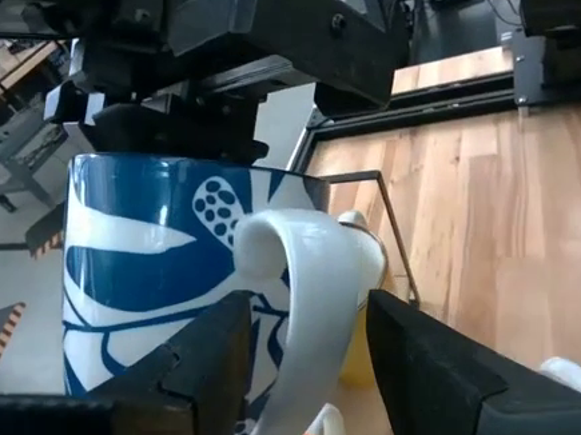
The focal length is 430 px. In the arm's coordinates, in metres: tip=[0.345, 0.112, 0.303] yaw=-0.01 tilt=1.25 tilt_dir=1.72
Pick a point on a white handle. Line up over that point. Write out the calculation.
White handle: at (302, 279)
Where the gripper would land: (312, 310)
Gap right in the picture ≈ 0.004 m
Gap up in the picture ≈ -0.006 m, ignoring height (the point only appears above the landing spot because of the viewpoint)
Picture right, in the arm's axes = (cos(yaw), sin(yaw)) = (cos(-0.01), sin(-0.01)) = (1.000, -0.010)
Picture up, in the arm's axes = (-sin(yaw), cos(yaw)) = (0.010, 1.000)
Move = gap right * picture right + gap up * picture up = 0.004 * (1.000, -0.010) + (-0.006) * (0.010, 1.000) = (0.004, -0.006) m
New position = tip + move = (0.345, 0.112) + (0.004, -0.006) = (0.349, 0.106) m
Length of the move = sqrt(0.004^2 + (-0.006)^2) = 0.007 m
Lined up before the move (within 0.02 m)? 0.007 < 0.02, so yes
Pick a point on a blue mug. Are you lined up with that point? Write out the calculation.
Blue mug: at (156, 284)
Where the gripper would land: (312, 310)
Gap right in the picture ≈ -0.030 m
Gap up in the picture ≈ 0.000 m
Picture right, in the arm's axes = (cos(yaw), sin(yaw)) = (cos(-0.01), sin(-0.01)) = (1.000, -0.010)
Picture up, in the arm's axes = (-sin(yaw), cos(yaw)) = (0.010, 1.000)
Move = gap right * picture right + gap up * picture up = -0.030 * (1.000, -0.010) + 0.000 * (0.010, 1.000) = (-0.030, 0.000) m
New position = tip + move = (0.345, 0.112) + (-0.030, 0.000) = (0.315, 0.112) m
Length of the move = sqrt((-0.030)^2 + 0.000^2) = 0.030 m
Lined up (within 0.02 m)? 0.030 >= 0.02, so no
